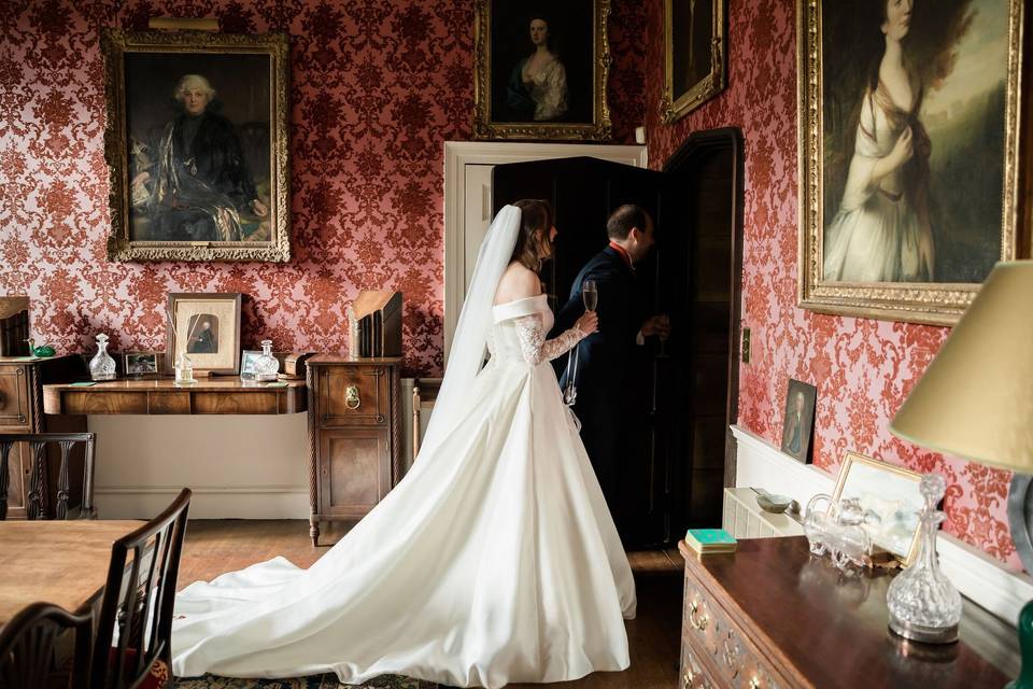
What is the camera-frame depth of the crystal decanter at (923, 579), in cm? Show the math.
Edges: (925, 474), (924, 643)
Real size across the view ≈ 36.8 cm
Apparent size = √((925 − 924)² + (643 − 474)²) = 169 px
Focal length ≈ 720 px
Distance = focal length × real size ÷ apparent size = 720 × 36.8 ÷ 169 = 156.8 cm
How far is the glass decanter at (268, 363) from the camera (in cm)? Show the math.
Edges: (267, 339), (267, 381)
Real size across the view ≈ 29.2 cm
Apparent size = 381 − 339 = 42 px
Distance = focal length × real size ÷ apparent size = 720 × 29.2 ÷ 42 = 500.6 cm
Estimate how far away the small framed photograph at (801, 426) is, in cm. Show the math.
Edges: (804, 382), (796, 460)
Real size across the view ≈ 31.4 cm
Apparent size = √((804 − 796)² + (460 − 382)²) = 78 px
Distance = focal length × real size ÷ apparent size = 720 × 31.4 ÷ 78 = 289.8 cm
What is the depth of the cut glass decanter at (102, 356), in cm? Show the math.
Edges: (101, 332), (102, 380)
Real size across the view ≈ 32.5 cm
Apparent size = √((102 − 101)² + (380 − 332)²) = 48 px
Distance = focal length × real size ÷ apparent size = 720 × 32.5 ÷ 48 = 487.5 cm
